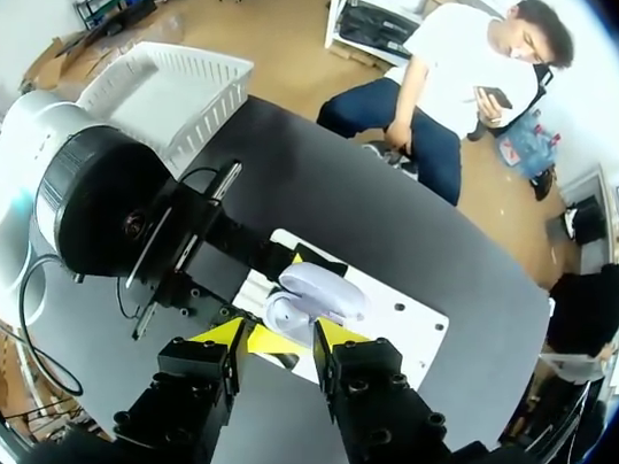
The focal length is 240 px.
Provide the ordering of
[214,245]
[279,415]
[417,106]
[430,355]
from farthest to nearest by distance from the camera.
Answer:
[417,106], [430,355], [279,415], [214,245]

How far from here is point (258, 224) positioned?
1.075ft

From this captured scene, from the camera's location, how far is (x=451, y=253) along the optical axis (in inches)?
13.84

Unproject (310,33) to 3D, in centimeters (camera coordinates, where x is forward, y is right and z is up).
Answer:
(155.2, 5.4, 167.4)

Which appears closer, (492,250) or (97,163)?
(97,163)

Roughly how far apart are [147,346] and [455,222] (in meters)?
0.523

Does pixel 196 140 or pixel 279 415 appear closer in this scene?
pixel 279 415

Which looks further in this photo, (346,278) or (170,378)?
(346,278)

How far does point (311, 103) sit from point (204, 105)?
3.964 feet

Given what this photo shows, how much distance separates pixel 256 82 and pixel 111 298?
151.5cm

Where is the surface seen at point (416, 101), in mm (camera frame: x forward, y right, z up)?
(743, 403, 477)

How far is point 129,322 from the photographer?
0.264m

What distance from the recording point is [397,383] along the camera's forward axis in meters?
0.069

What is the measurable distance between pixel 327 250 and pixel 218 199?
20.6 centimetres

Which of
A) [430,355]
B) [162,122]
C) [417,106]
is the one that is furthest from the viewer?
[417,106]

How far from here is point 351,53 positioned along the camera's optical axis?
1.461 metres

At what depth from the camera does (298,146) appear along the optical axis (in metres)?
0.367

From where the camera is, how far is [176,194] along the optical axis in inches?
4.96

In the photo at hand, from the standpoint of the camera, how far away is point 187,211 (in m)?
0.128

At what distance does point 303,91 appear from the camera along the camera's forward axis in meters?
1.344

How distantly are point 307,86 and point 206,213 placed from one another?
153.4cm

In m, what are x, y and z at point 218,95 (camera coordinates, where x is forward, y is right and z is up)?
(0.291, -0.125, 0.196)

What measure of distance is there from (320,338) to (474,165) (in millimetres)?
1768
